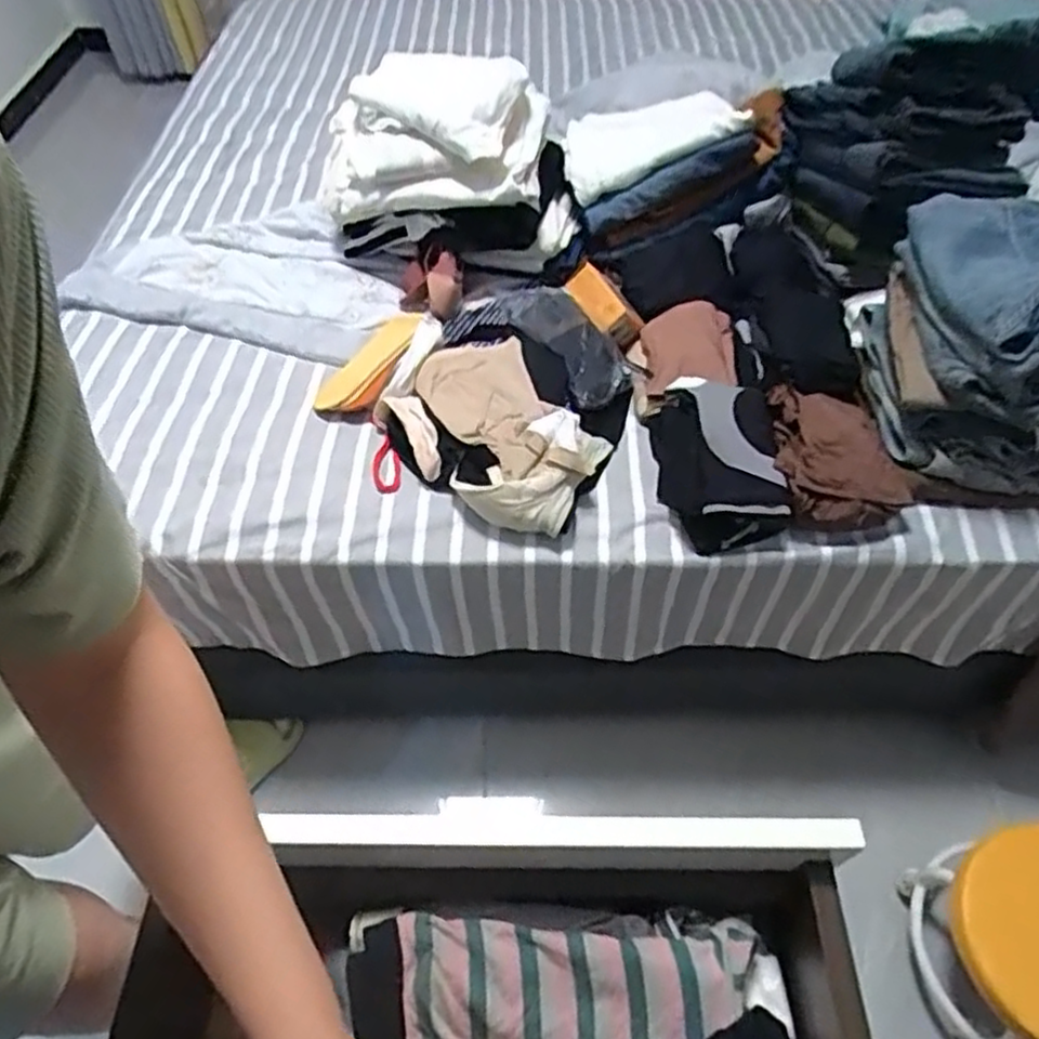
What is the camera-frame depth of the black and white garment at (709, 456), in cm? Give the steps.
Edge pixels: (693, 379), (739, 549)
Real size parallel to the image plane ≈ 21.2 cm
Apparent size = √((739 − 693)² + (549 − 379)²) = 176 px
Focal length ≈ 740 px
Depth = focal length × real size ÷ apparent size = 740 × 21.2 ÷ 176 = 89.1 cm
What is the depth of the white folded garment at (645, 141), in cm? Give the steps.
Edge pixels: (574, 195), (750, 113)
Real size parallel to the image plane ≈ 30.2 cm
Apparent size = √((750 − 574)² + (195 − 113)²) = 194 px
Depth = focal length × real size ÷ apparent size = 740 × 30.2 ÷ 194 = 115.2 cm
